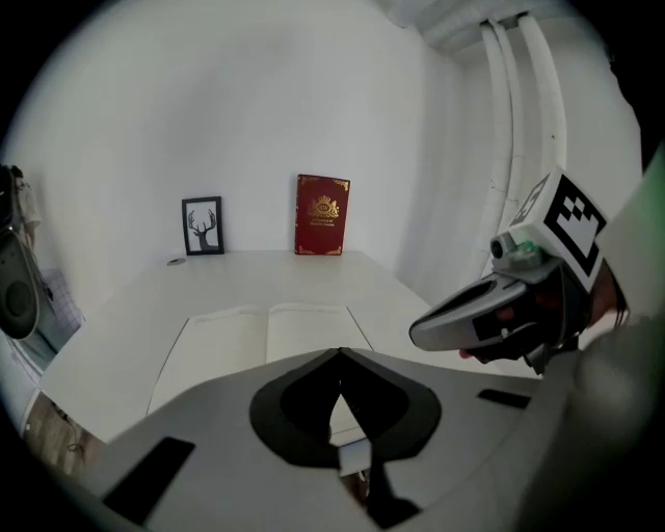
Which one's nearer, the surface at 209,284 or the surface at 301,191?

surface at 209,284

I need to know: is the red book at 323,215 nearer the camera than the surface at 427,355 is? True or false?

false

quick q: the surface at 376,141 farther from cam than the surface at 270,132? True or false?

true

Tell me whether the surface at 231,221 is closer to the camera than the surface at 432,336. True or false?

false

How much is the distance from the surface at 427,355 to the red book at 323,215? Use meters. Just the number.

0.484

